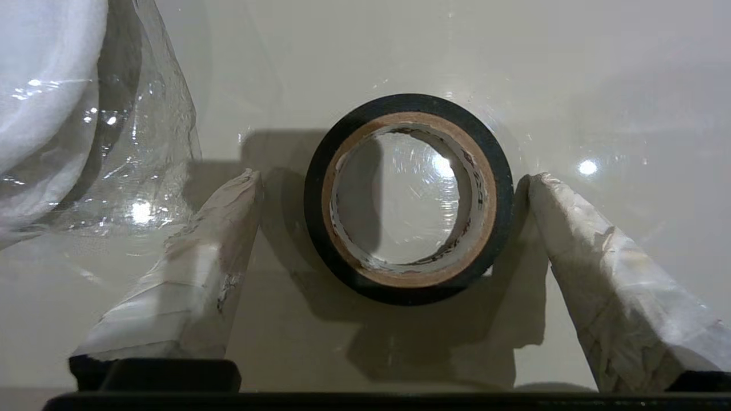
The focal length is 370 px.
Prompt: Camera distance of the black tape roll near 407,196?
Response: 31.3 cm

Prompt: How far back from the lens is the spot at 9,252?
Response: 32.6 cm

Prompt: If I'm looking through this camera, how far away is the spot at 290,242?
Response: 32.0 cm

